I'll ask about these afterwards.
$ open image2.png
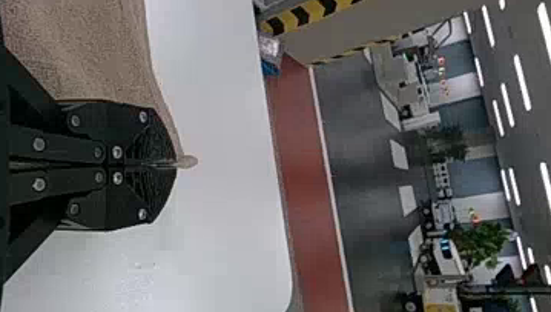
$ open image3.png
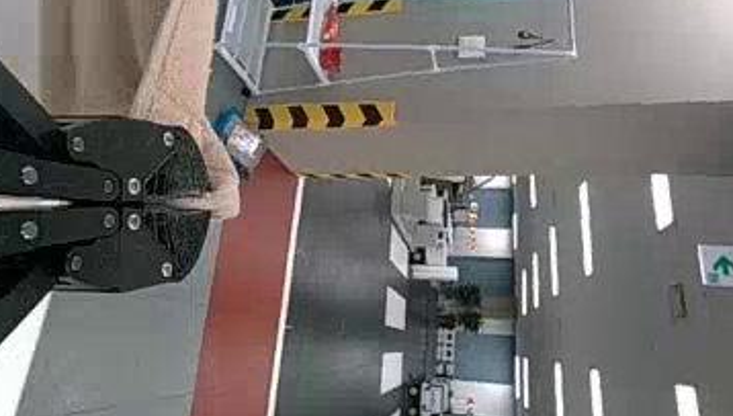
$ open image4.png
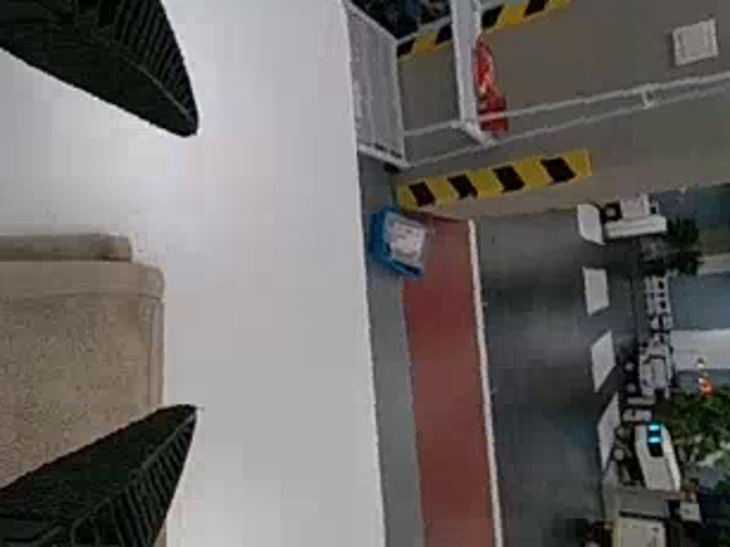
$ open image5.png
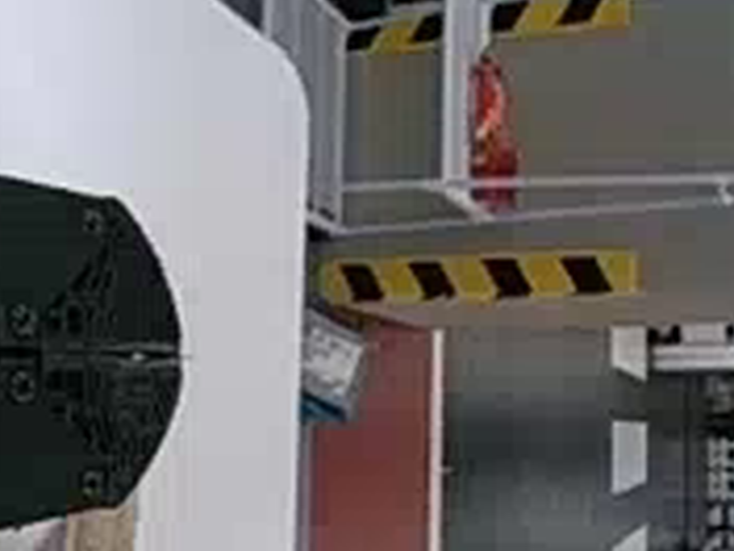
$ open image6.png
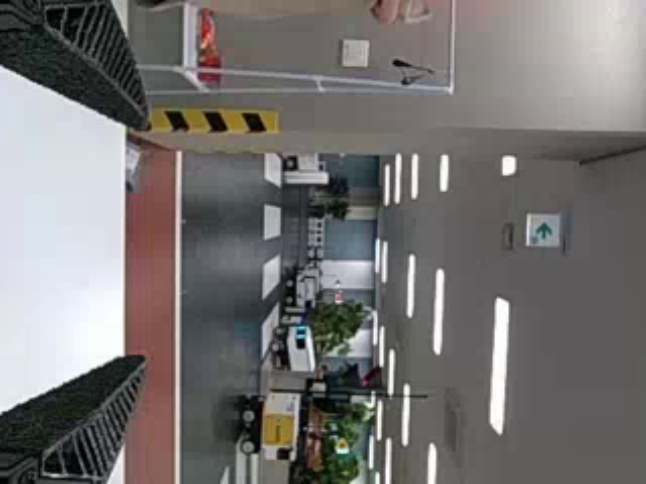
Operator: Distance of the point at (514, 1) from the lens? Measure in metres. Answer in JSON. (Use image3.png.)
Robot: {"result_m": 2.17}
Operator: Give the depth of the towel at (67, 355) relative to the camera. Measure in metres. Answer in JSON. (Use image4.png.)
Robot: {"result_m": 0.24}
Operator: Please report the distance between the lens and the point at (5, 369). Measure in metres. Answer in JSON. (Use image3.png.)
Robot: {"result_m": 0.36}
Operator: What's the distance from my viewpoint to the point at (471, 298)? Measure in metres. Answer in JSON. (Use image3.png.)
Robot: {"result_m": 15.02}
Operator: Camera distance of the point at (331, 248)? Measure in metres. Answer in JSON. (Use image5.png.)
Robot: {"result_m": 2.31}
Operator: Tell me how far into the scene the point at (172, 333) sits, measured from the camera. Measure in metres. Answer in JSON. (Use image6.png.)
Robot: {"result_m": 3.08}
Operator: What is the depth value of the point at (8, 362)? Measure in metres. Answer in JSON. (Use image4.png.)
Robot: {"result_m": 0.23}
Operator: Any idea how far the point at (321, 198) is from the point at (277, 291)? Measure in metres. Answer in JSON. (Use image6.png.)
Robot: {"result_m": 4.12}
